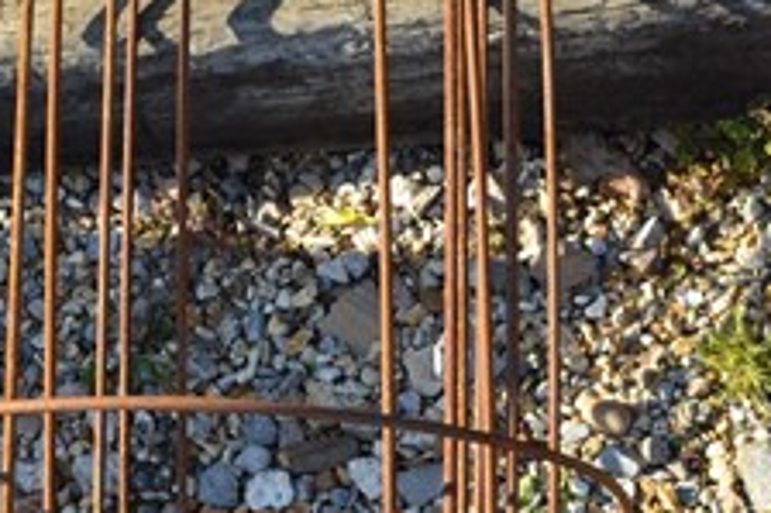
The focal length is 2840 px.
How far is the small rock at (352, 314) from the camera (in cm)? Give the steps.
Opposite edges: (360, 282), (360, 359)
Real size ≈ 6.0 cm
Size in the image = 359 - 282 = 77 px
Depth = focal length * real size / size in the image = 2840 * 6.0 / 77 = 221.3 cm
